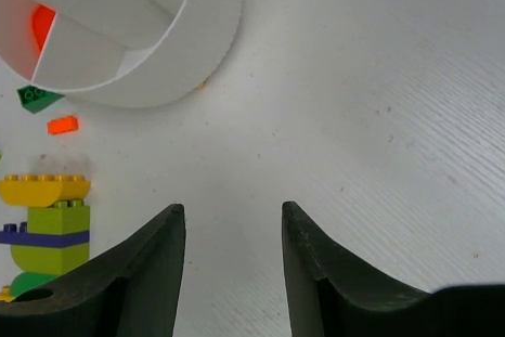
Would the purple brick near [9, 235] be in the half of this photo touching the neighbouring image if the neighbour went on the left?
yes
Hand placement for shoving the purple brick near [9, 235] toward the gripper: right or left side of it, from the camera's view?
left
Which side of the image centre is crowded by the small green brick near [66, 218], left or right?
left
